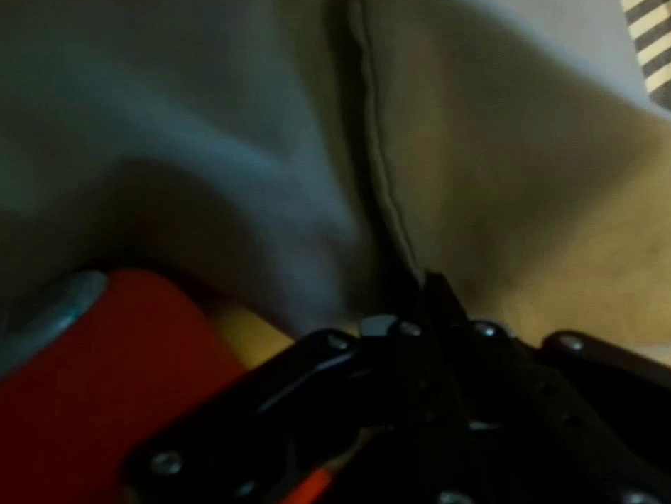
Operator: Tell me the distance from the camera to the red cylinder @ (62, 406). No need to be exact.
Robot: Approximately 109 mm
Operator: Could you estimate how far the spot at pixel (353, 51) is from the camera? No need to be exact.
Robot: Approximately 157 mm
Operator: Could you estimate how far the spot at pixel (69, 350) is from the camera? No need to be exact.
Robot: Approximately 115 mm
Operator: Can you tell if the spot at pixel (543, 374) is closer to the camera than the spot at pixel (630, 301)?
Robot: Yep
